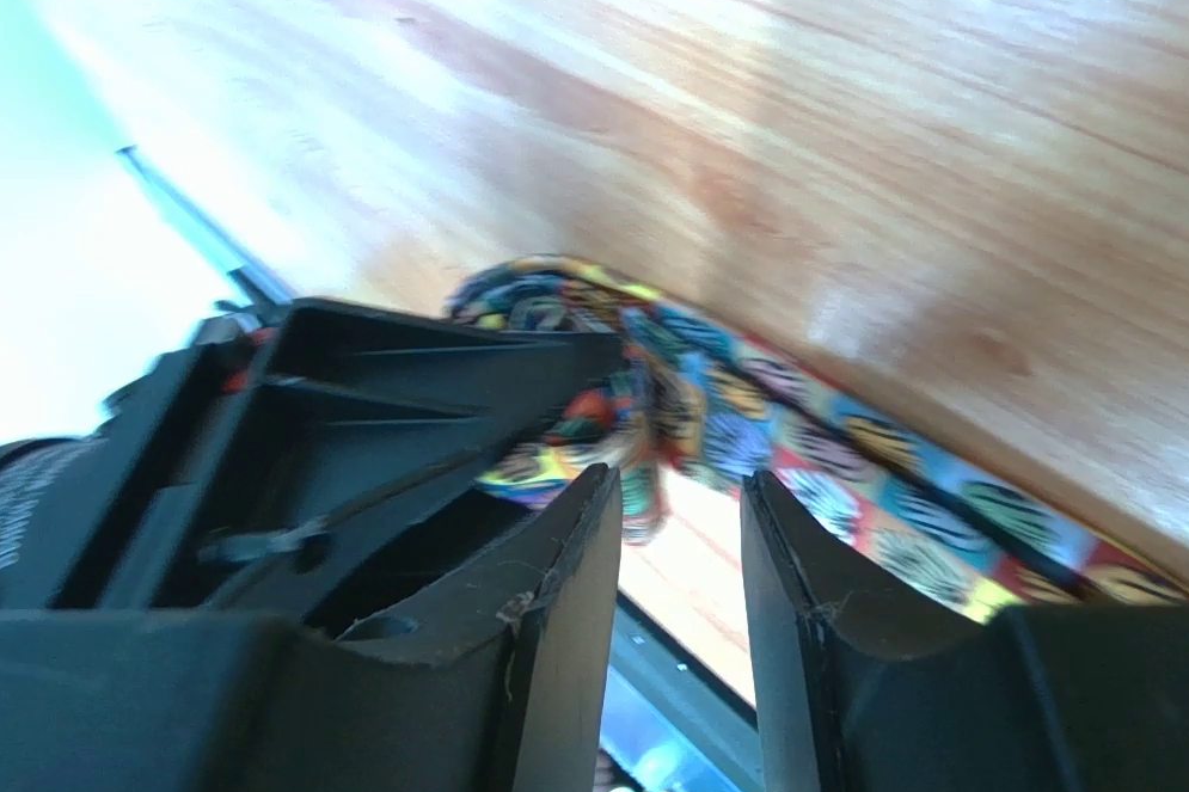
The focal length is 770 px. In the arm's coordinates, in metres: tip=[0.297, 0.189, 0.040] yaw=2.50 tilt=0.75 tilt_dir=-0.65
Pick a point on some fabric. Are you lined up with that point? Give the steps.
Fabric: at (716, 410)
Spot straight below the gripper: (754, 408)
Offset right in the image ≈ -0.009 m
Offset up in the image ≈ -0.009 m
Image right, in the arm's axes = (cos(yaw), sin(yaw)) = (cos(2.50), sin(2.50)) = (-0.801, 0.598)
Image up, in the arm's axes = (-sin(yaw), cos(yaw)) = (-0.598, -0.801)
Move = offset right * image right + offset up * image up = -0.009 * (-0.801, 0.598) + (-0.009) * (-0.598, -0.801) = (0.013, 0.002) m
Goal = tip + move = (0.297, 0.189) + (0.013, 0.002) = (0.310, 0.191) m
Distance to move = sqrt(0.013^2 + 0.002^2) = 0.013 m
Lined up (within 0.02 m)? 0.013 < 0.02, so yes
